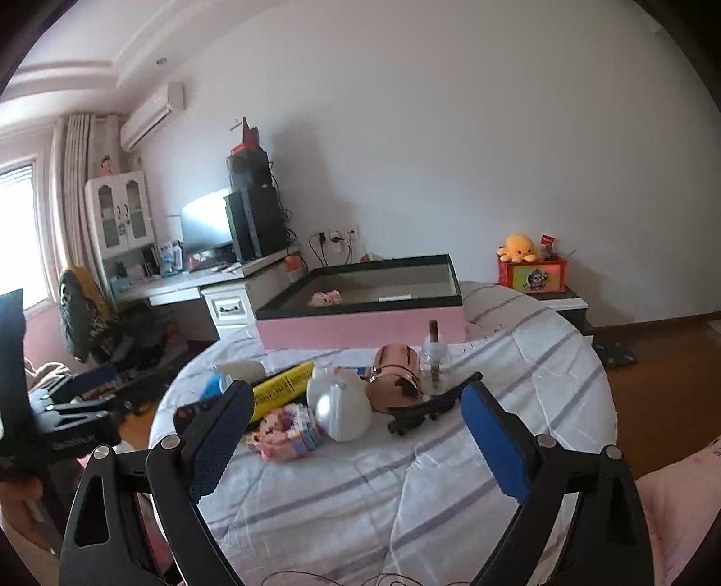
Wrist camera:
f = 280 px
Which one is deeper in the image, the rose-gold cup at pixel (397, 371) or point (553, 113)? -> Farther: point (553, 113)
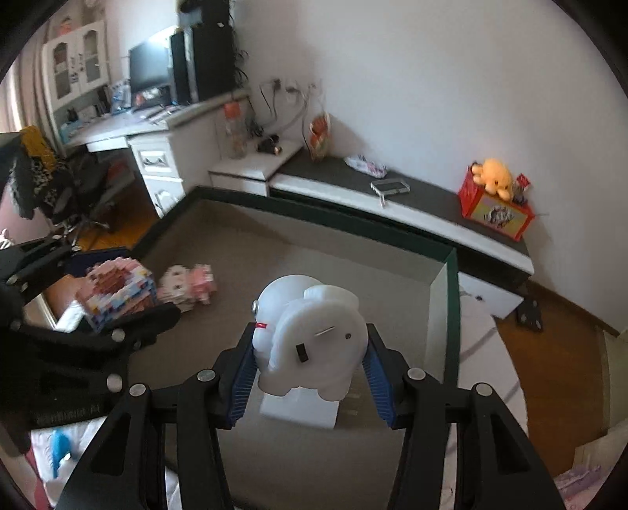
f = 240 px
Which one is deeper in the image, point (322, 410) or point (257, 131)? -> Farther: point (257, 131)
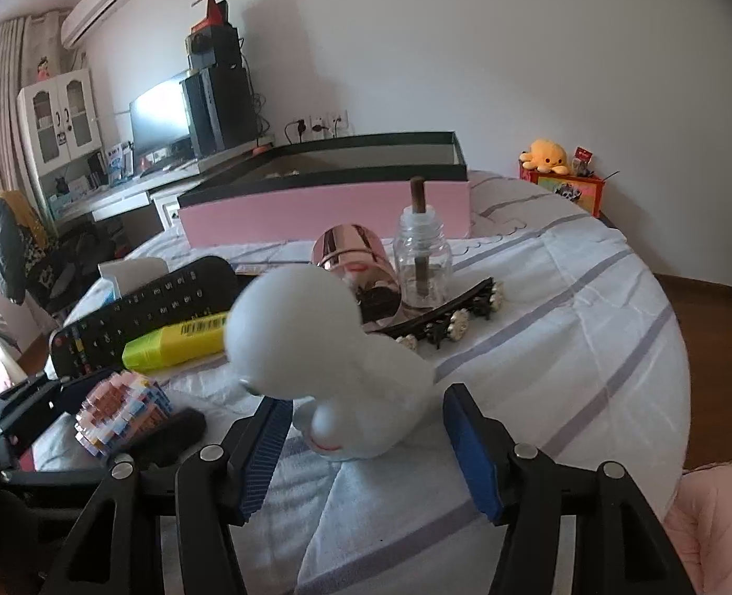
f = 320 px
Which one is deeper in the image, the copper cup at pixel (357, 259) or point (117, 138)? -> Farther: point (117, 138)
